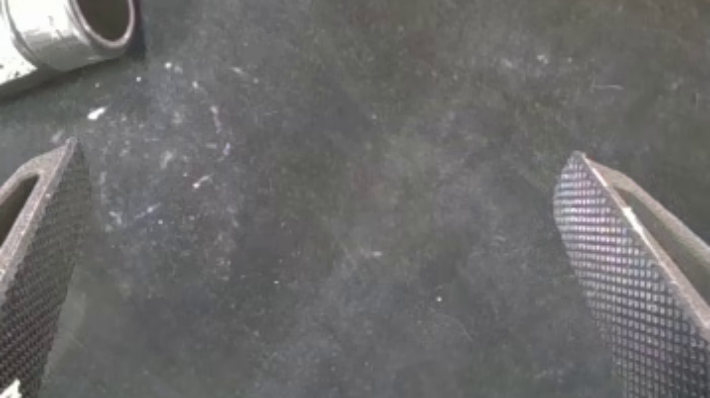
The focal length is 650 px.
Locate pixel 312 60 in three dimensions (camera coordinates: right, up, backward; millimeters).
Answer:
(-18, 57, -264)

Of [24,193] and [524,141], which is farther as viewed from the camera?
[524,141]

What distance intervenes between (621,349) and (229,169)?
0.193 metres

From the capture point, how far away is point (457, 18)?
25.8 centimetres

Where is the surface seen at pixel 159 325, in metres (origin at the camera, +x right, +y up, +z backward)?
(-0.086, -0.056, -0.275)

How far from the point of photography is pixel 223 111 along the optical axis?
268 mm

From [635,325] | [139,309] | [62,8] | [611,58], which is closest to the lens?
[635,325]

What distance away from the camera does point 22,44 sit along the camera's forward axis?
9.17 inches

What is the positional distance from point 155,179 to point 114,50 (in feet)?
0.189

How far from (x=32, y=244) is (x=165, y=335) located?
189 millimetres

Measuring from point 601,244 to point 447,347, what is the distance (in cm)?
16.0

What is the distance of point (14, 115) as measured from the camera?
0.276 meters

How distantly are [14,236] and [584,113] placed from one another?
21.5cm

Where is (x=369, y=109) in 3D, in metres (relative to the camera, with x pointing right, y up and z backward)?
(0.005, 0.036, -0.263)

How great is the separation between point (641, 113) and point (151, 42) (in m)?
0.197

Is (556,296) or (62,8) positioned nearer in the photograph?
(62,8)

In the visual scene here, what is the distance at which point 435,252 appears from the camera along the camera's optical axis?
26.3 centimetres

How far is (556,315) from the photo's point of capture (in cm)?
26.0

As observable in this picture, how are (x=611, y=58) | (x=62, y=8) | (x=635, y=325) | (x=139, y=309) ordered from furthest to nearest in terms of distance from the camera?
(x=139, y=309), (x=611, y=58), (x=62, y=8), (x=635, y=325)

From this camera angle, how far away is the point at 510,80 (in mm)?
257

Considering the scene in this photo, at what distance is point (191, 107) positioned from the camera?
0.270 meters

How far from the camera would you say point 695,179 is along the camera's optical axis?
253 millimetres

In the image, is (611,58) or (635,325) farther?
(611,58)
